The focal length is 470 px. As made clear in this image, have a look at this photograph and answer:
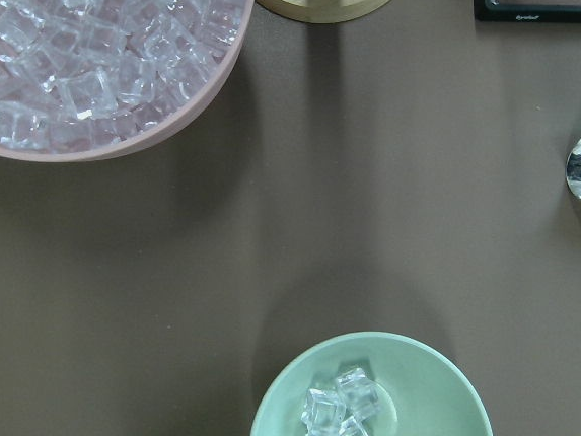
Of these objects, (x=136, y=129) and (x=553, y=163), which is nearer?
(x=136, y=129)

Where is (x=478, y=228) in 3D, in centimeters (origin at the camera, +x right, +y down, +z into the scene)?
(13.2, 0.7, 32.9)

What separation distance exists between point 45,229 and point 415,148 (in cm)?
26.4

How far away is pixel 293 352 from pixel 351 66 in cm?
20.6

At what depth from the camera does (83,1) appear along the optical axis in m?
0.283

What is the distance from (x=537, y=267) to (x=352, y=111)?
0.557ft

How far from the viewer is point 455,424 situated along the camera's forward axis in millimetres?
290

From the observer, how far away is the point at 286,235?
32.7 centimetres

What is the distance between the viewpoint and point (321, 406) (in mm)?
312

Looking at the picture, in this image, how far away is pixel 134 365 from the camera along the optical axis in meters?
0.319

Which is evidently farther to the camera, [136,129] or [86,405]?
[86,405]

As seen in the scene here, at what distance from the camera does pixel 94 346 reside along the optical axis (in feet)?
1.046

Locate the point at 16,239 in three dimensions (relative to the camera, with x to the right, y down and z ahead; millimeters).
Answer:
(-188, 15, 322)

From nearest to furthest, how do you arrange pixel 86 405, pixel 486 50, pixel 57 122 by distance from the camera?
pixel 57 122 < pixel 86 405 < pixel 486 50

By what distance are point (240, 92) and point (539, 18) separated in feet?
0.729

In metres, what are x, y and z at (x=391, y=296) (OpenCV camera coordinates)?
(0.070, 0.054, 0.327)

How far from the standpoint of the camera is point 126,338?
1.049 feet

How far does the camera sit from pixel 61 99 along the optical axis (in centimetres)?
26.7

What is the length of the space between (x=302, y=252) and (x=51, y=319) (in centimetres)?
17.7

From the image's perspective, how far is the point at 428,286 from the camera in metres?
0.327

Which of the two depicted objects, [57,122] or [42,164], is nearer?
[57,122]

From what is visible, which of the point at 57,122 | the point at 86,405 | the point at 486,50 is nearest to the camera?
the point at 57,122

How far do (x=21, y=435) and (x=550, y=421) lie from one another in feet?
1.171
